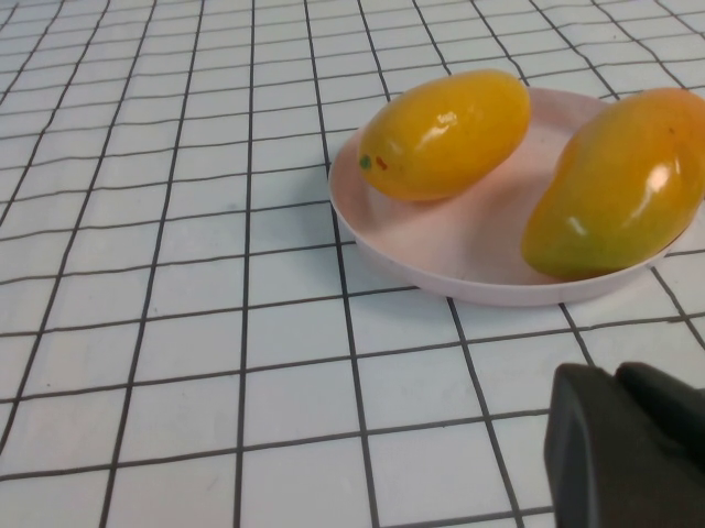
What's the straight distance from the spot at 438,366 over to the spot at 680,189 (cm)? Return JSON.
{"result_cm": 12.4}
Which is further off, the spot at 502,413 or the spot at 80,364? Return JSON.
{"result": "spot at 80,364"}
Say how far the spot at 80,364 is from the spot at 282,374. Report lengths in cm. Return JSON.
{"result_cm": 9.4}
Camera distance of the spot at 438,366 (cm)? Return JSON.
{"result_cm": 28.0}
Between the spot at 282,374 and the spot at 332,77, what's closest to the camera? Return JSON.
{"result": "spot at 282,374"}
From where this photo was taken, how far away is the spot at 419,420 (cm)? Return JSON.
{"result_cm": 26.1}
In this picture, how far from the camera is the spot at 680,189 (cm)? Return JSON.
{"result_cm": 27.7}
